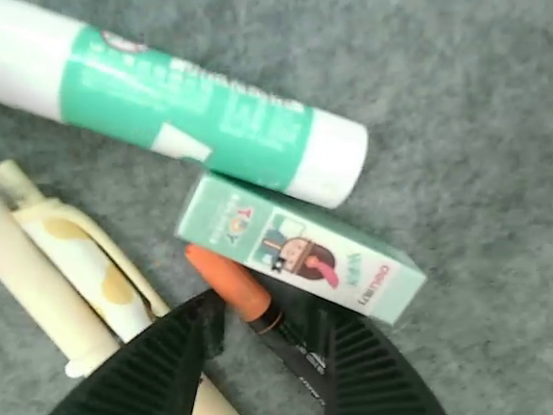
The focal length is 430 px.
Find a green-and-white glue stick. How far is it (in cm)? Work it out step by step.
Location: (27, 57)
Edge pixels: (137, 144), (167, 55)
Apparent size = √((167 − 137)² + (144 − 55)²) = 94 px
True size ≈ 1.8 cm
Depth = focal length × true size ÷ apparent size = 430 × 1.8 ÷ 94 = 8.2 cm
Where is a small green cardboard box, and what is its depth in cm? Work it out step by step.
Location: (285, 238)
Edge pixels: (190, 199), (416, 292)
Apparent size = √((416 − 190)² + (292 − 199)²) = 244 px
True size ≈ 5.8 cm
Depth = focal length × true size ÷ apparent size = 430 × 5.8 ÷ 244 = 10.2 cm
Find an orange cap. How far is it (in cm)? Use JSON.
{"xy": [225, 275], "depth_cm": 10.8}
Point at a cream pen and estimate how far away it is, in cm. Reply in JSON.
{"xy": [90, 260], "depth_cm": 10.7}
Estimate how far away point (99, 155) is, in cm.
10.4
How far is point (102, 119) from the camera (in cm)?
8.3
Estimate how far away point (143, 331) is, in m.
0.10
